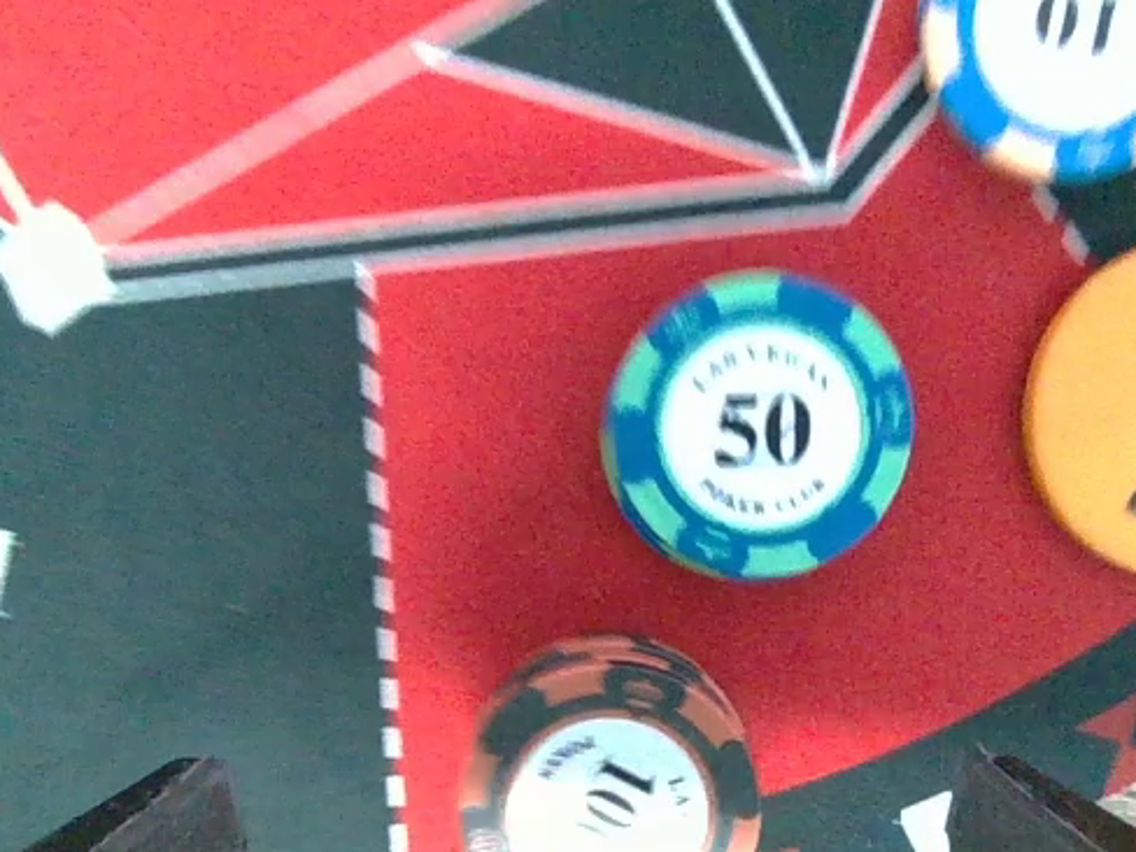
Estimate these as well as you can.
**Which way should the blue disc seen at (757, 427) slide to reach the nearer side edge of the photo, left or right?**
Right

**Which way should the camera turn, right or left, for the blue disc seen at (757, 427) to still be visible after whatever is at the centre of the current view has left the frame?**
Right

